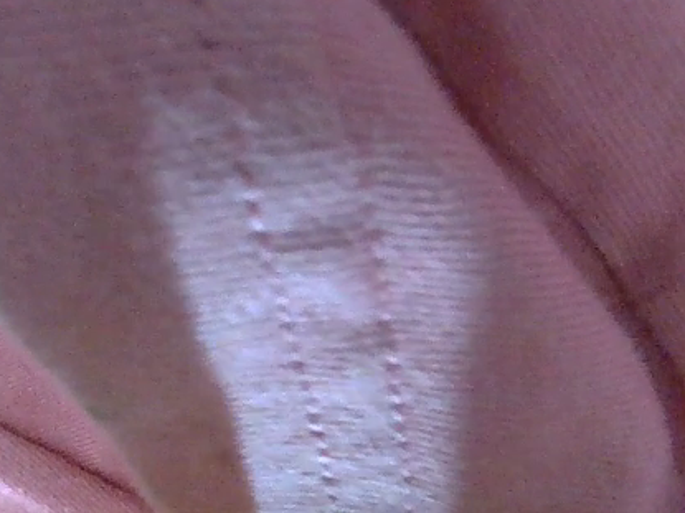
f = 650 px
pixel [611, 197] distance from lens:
2.5 inches
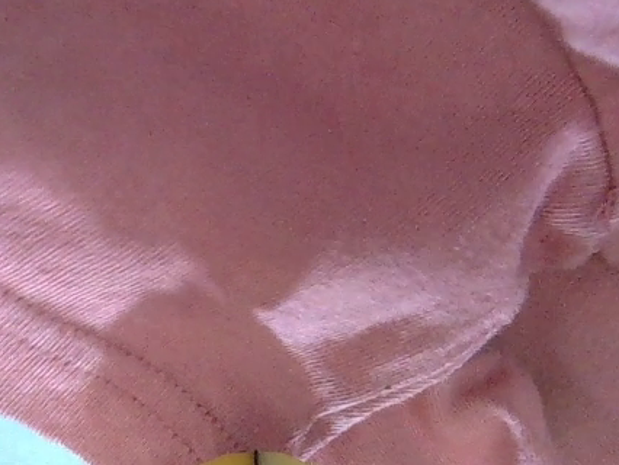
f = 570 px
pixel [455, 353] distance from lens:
3.9 inches
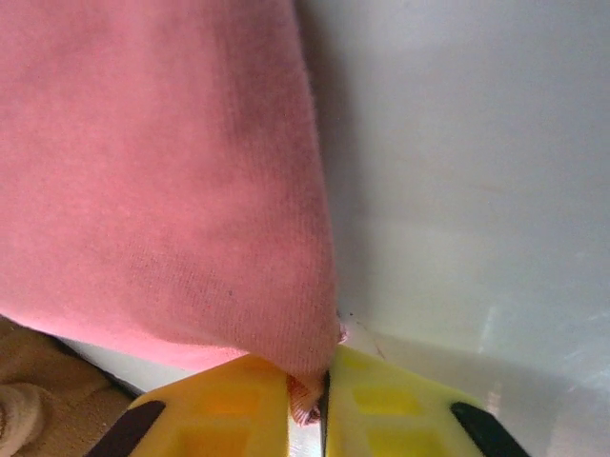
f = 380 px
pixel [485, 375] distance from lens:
3.0 inches
